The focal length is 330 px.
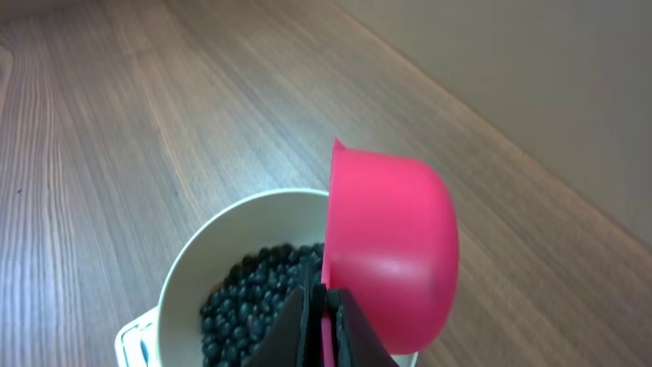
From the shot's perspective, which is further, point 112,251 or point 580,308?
point 112,251

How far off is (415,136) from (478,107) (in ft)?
0.323

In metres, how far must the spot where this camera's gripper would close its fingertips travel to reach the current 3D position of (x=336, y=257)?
0.020

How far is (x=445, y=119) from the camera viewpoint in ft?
1.429

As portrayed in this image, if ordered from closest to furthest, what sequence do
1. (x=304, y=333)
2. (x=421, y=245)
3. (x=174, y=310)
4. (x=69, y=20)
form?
(x=304, y=333) → (x=421, y=245) → (x=174, y=310) → (x=69, y=20)

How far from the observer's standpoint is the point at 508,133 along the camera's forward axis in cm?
41.2

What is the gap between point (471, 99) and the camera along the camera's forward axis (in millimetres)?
441

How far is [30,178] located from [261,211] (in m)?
0.349

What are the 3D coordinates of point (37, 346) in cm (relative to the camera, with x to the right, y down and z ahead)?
(-25.8, 14.8, 29.7)

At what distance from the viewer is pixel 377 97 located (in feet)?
1.529

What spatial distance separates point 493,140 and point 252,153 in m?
0.303

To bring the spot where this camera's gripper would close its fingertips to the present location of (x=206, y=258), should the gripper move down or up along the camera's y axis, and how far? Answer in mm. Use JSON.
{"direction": "down", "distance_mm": 22}

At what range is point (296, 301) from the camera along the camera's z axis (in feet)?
0.266

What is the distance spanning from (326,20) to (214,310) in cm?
51.8

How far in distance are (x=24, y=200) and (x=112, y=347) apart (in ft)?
0.756

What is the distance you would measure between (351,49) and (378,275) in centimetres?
48.8

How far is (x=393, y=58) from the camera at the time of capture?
1.690 feet

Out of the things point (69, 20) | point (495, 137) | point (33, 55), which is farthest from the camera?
point (69, 20)

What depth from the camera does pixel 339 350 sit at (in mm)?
71

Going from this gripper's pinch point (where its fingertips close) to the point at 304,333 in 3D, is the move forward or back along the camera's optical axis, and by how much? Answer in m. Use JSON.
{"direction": "back", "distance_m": 0.026}

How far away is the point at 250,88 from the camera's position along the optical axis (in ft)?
1.604

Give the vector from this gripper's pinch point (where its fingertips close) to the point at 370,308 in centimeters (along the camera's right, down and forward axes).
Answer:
(1.6, 0.8, 1.7)

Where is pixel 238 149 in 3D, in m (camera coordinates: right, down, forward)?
(-0.107, -0.043, 0.421)

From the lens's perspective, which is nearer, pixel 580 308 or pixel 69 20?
pixel 580 308

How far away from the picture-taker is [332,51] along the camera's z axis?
53.2 centimetres

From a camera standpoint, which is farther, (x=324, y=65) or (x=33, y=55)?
(x=33, y=55)

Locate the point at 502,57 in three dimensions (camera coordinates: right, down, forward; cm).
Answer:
(20.4, -14.2, 37.1)
